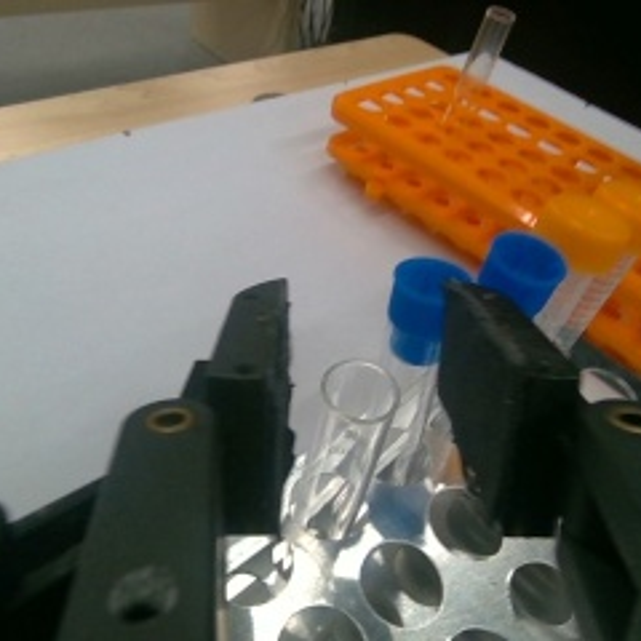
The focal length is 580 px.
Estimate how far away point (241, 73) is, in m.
0.516
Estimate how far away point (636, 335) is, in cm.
27.6
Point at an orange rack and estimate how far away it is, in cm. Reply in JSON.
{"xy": [466, 169], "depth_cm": 30.9}
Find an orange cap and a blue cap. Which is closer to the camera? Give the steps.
Orange cap: at (580, 223), depth ≈ 13.5 cm
Blue cap: at (524, 265), depth ≈ 10.3 cm
Comparison: 10.3 < 13.5
Closer to the camera: blue cap
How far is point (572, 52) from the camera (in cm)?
110.5
